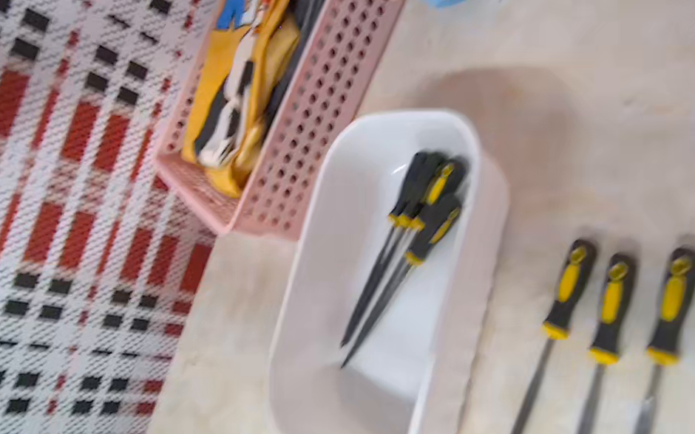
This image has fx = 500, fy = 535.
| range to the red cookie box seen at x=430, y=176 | No red cookie box in this image. |
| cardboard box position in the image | Cardboard box not visible. |
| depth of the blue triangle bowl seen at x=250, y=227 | Not found. |
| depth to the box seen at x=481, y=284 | 33.8 cm. |
